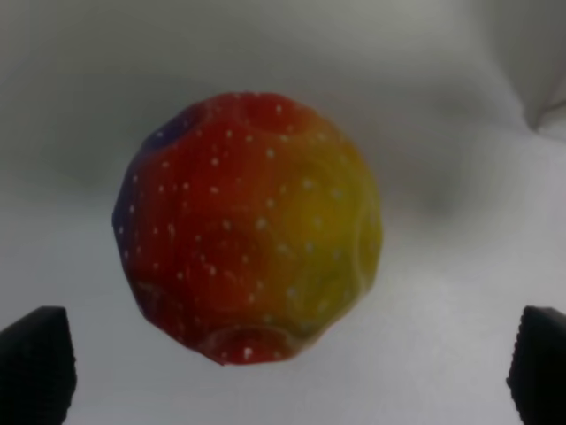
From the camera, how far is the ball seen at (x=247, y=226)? 105 mm
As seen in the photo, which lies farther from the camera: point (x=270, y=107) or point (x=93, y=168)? point (x=93, y=168)
